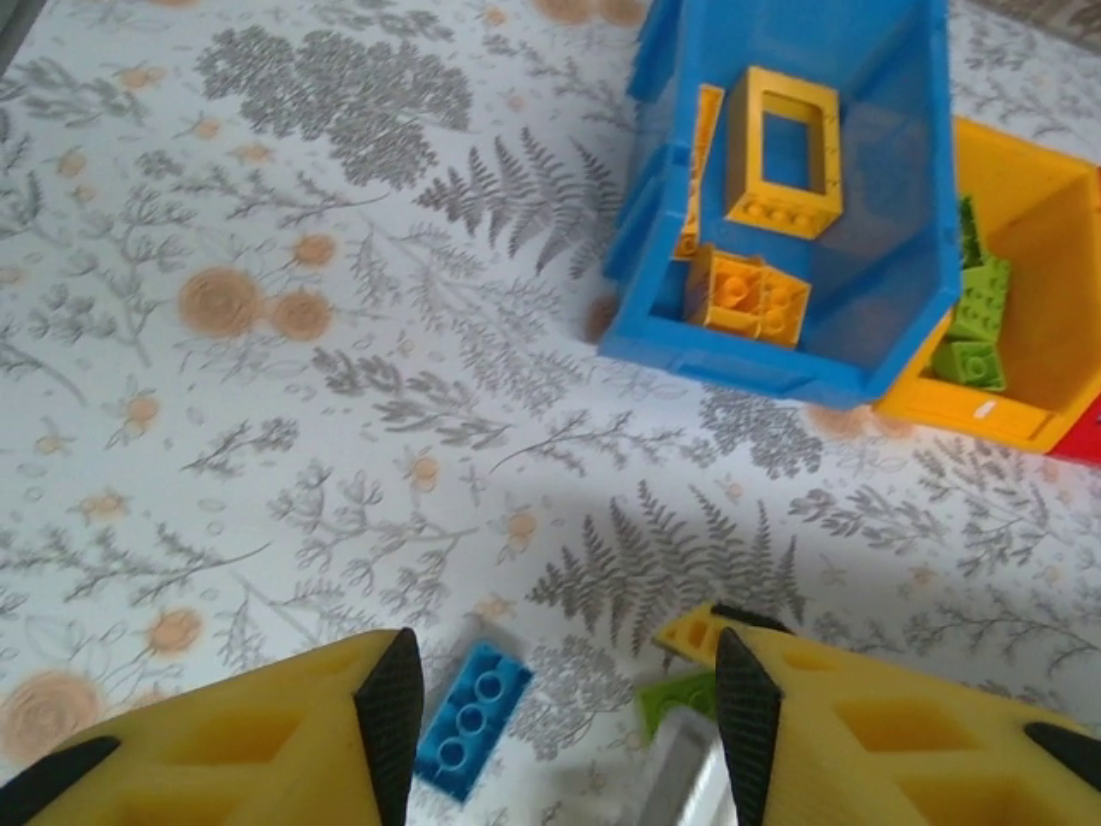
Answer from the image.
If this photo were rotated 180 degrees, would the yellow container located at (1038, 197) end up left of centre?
Yes
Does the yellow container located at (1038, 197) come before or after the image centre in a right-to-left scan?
Before
